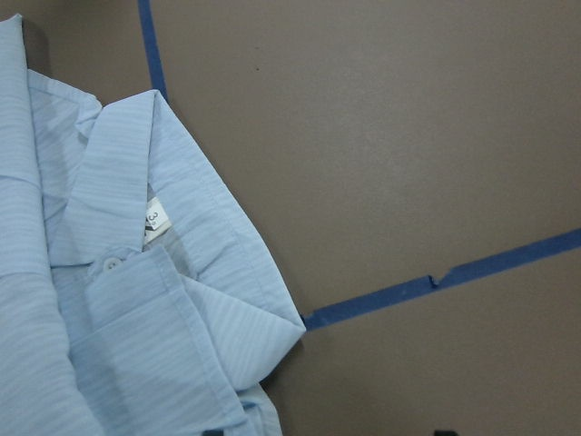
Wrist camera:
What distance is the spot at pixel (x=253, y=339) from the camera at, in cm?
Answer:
21.8 cm
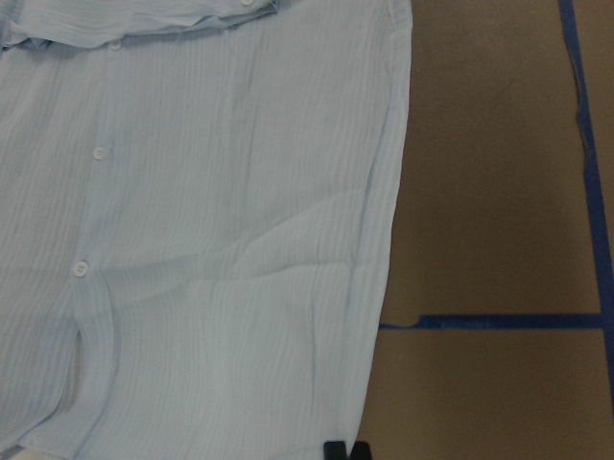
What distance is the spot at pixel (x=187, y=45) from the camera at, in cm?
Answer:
38.1 cm
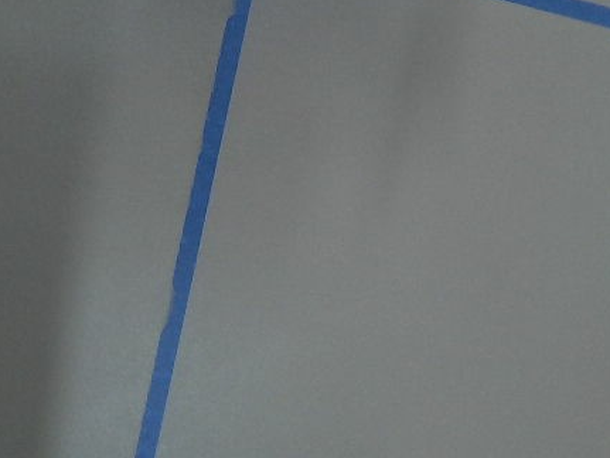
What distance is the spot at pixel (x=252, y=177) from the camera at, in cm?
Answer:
32.3 cm
